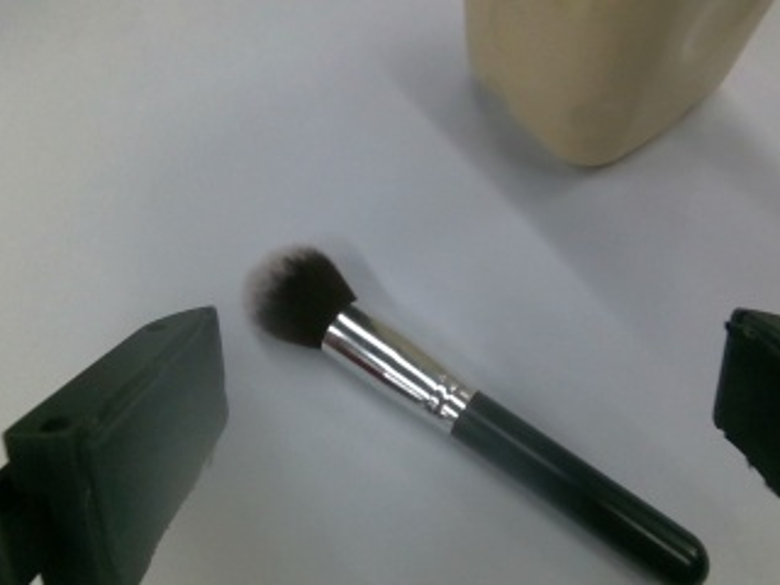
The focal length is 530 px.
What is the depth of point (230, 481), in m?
0.179
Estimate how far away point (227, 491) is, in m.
0.178
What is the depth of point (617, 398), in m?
0.175
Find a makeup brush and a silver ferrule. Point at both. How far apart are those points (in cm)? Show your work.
Makeup brush: pixel (305, 308), depth ≈ 17.6 cm
Silver ferrule: pixel (366, 347), depth ≈ 17.2 cm
Gap across the image ≈ 2.4 cm
Depth gap = 17.6 - 17.2 = 0.4 cm
Straight-line distance = √(gap across the image² + depth gap²) = √(2.4² + 0.4²) = 2.4 cm
